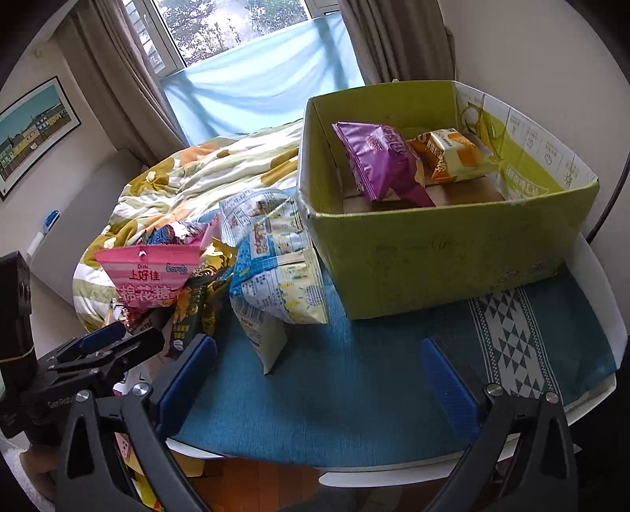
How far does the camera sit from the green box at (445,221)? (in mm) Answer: Roughly 108 mm.
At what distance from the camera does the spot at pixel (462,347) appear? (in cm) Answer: Depth: 15.8 cm.
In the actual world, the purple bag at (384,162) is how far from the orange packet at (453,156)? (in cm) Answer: Estimated: 9.9 cm.
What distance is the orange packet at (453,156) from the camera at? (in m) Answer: It's 0.227 m away.
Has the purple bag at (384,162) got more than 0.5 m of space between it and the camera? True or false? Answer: False.
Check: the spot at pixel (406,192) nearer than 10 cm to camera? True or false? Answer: False.
